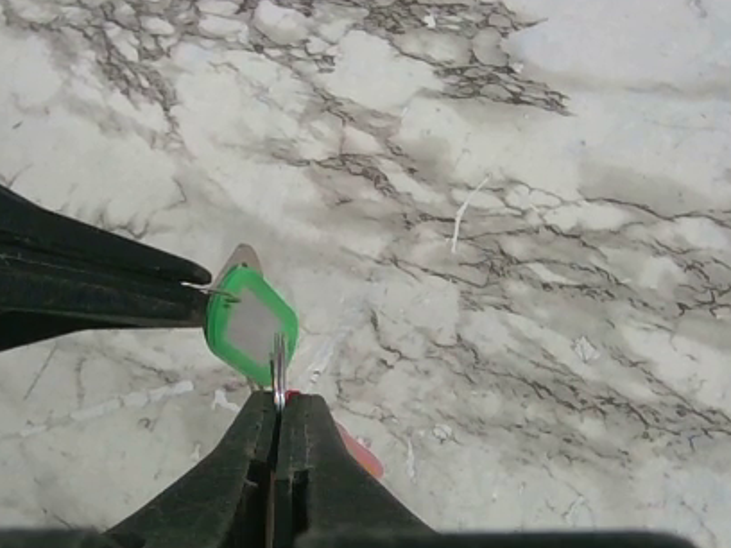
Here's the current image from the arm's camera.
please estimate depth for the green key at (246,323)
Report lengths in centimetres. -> 16.1 cm
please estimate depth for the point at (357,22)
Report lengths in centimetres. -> 38.8 cm
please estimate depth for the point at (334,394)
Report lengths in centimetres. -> 30.7 cm
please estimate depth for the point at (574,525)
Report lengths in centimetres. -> 27.0 cm
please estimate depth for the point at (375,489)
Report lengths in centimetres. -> 9.1 cm
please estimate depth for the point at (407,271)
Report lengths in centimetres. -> 32.5 cm
